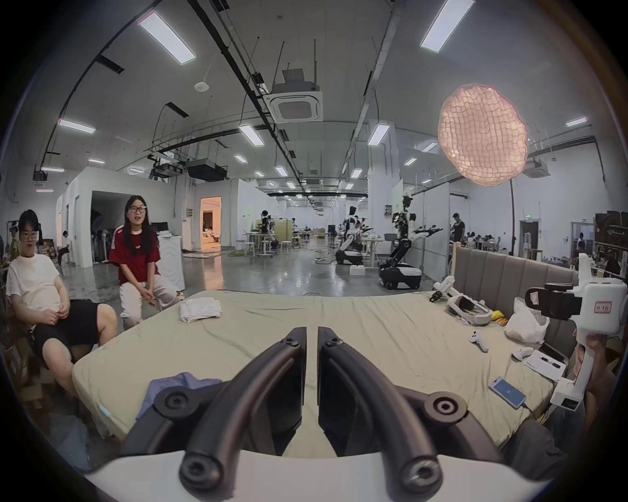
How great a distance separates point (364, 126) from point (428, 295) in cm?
669.9

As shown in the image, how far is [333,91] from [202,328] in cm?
601.1

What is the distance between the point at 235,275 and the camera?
3.636 metres

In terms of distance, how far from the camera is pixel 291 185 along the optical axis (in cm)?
760.1

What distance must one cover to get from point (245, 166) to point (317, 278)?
245.01 inches

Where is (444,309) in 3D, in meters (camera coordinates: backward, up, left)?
(-0.902, -0.348, -0.781)

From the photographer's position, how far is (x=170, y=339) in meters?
0.572

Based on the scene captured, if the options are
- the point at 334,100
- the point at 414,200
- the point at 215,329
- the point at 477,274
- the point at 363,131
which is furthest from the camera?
the point at 363,131

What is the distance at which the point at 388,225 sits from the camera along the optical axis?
575.2 centimetres

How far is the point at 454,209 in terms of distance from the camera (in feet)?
25.909

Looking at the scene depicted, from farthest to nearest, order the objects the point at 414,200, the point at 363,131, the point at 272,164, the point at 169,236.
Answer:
the point at 272,164, the point at 363,131, the point at 414,200, the point at 169,236

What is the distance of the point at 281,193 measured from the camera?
23.593ft

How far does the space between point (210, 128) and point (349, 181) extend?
5848mm

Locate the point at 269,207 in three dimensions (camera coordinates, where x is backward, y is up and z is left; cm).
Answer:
(-743.7, 185.2, 187.7)

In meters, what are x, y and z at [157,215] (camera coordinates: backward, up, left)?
(-5.241, 1.361, 5.884)

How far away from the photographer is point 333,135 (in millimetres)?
6315

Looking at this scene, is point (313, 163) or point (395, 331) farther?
point (313, 163)

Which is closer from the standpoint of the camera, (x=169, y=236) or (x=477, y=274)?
(x=477, y=274)

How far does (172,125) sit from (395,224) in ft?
26.154

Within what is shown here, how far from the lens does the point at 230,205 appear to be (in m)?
6.703

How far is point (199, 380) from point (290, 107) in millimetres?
3856

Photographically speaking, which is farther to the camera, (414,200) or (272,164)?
(272,164)

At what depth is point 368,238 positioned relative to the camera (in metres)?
4.228
